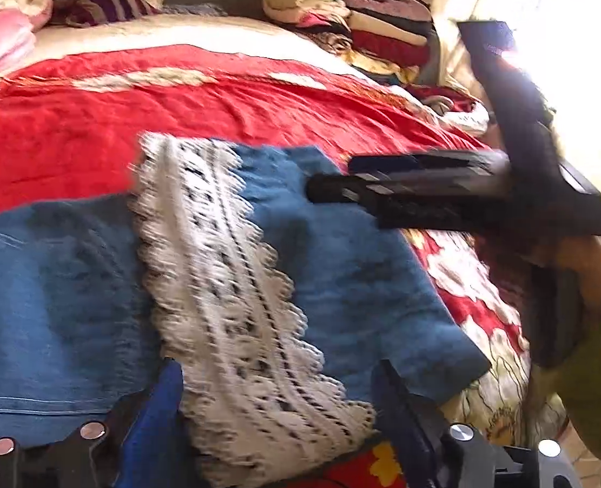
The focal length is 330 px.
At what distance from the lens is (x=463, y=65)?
4.960 feet

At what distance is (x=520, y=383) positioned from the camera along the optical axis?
197 mm

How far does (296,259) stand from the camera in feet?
0.621

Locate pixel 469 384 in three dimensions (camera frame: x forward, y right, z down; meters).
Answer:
(0.166, 0.102, 0.079)

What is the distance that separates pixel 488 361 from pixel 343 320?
0.323 ft

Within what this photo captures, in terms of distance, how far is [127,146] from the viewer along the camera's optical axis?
24.7 cm

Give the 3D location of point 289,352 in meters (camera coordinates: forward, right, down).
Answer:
(0.146, -0.005, 0.049)

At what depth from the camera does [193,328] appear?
134 millimetres

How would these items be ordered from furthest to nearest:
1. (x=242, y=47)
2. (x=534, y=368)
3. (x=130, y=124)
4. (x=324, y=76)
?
(x=242, y=47) > (x=324, y=76) > (x=130, y=124) > (x=534, y=368)

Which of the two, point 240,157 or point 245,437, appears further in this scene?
point 240,157

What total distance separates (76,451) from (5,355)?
0.082m

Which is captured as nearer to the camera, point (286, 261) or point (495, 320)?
point (286, 261)

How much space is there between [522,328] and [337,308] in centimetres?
12.8

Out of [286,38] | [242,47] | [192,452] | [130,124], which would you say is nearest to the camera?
[192,452]

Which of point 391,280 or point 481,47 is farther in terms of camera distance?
point 391,280

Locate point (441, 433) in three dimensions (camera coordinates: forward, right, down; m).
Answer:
(0.071, 0.038, 0.048)

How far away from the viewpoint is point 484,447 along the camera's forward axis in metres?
0.061

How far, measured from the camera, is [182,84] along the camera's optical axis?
39.1 cm

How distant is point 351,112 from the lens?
18.79 inches

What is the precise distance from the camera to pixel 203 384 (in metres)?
0.121

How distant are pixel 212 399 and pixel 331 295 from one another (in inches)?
3.59

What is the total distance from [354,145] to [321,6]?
5.045 ft

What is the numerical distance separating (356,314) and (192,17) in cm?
165.7
